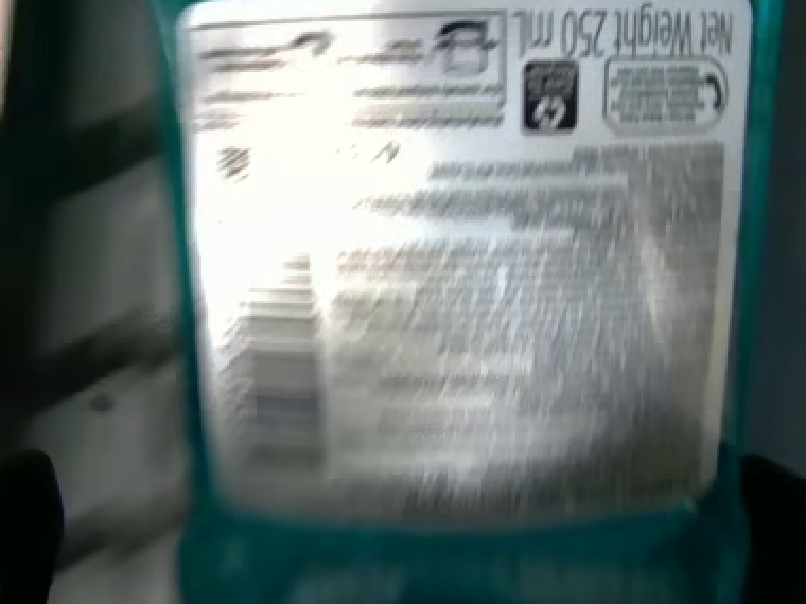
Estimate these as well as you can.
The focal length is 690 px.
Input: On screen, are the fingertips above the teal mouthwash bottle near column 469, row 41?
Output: No.
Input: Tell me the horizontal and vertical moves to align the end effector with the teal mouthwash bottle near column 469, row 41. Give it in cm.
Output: The lateral and vertical move bringing the gripper in line with the teal mouthwash bottle near column 469, row 41 is 0.9cm right and 6.1cm up.
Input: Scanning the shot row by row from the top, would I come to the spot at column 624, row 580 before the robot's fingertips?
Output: No.
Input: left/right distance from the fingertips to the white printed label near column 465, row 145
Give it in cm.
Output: The off-center distance of the white printed label near column 465, row 145 from the gripper centerline is 0.9cm right.
